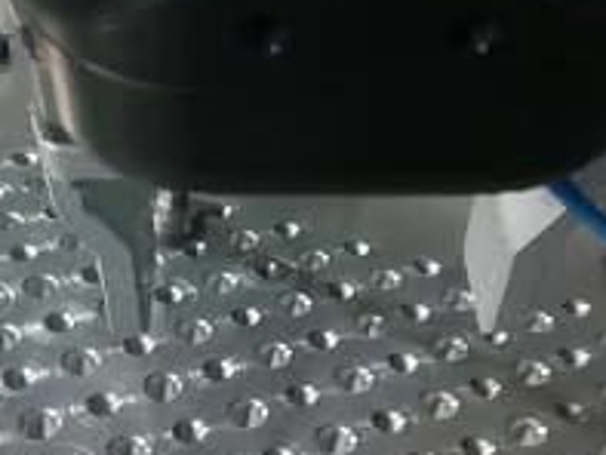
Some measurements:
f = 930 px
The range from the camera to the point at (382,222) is 27.7 centimeters.
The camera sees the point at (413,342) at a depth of 23.6 centimeters.
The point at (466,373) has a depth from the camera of 23.0 centimeters.
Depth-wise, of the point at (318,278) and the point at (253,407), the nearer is the point at (253,407).
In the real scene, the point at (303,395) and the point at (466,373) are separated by 4.2 centimeters, point to point.
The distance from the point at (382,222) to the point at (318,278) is 3.5 centimeters.
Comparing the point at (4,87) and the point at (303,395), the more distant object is the point at (4,87).
